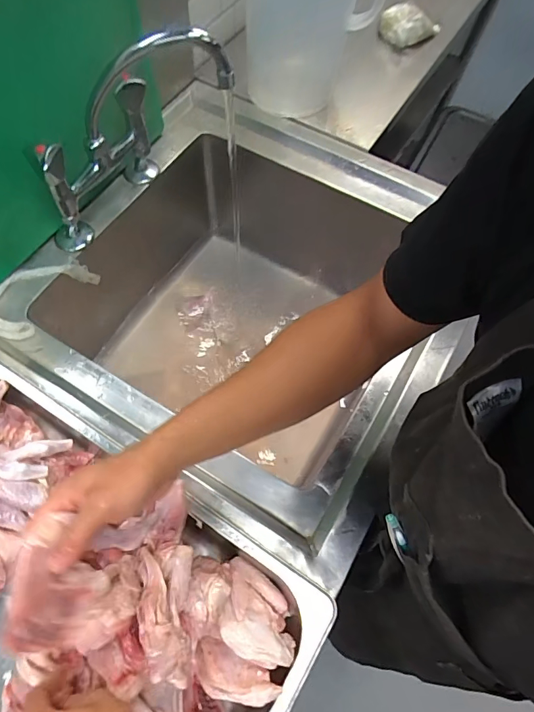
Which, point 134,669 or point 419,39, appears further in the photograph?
point 419,39

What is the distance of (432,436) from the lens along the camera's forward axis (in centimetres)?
35.4

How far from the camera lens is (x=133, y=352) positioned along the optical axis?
0.875 meters

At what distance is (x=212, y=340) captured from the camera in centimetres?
88.6

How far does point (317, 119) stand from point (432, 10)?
14.96 inches

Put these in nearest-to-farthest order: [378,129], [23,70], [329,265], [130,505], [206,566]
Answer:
[130,505] < [206,566] < [23,70] < [378,129] < [329,265]

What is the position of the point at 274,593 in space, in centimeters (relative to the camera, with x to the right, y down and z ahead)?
(0.7, 25.3, 42.0)

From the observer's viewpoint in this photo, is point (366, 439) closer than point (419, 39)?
Yes

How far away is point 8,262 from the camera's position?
62.9 cm

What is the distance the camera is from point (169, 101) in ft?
2.592

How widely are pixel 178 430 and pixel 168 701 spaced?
263 millimetres

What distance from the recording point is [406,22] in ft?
2.903

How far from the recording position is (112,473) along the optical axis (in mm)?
313

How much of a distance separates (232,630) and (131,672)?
0.098m

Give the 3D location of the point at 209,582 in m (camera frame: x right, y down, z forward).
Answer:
(-0.057, 0.224, 0.388)

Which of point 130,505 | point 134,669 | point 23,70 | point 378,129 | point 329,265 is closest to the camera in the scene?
point 130,505

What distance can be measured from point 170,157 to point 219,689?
2.638 feet

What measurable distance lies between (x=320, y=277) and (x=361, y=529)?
0.594 m

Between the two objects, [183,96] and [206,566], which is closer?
[206,566]

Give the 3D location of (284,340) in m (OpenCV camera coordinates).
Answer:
(0.016, -0.014, 0.395)

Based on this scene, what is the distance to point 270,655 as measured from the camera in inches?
14.57

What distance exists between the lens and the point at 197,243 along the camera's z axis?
0.978 meters

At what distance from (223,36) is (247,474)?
0.877 metres
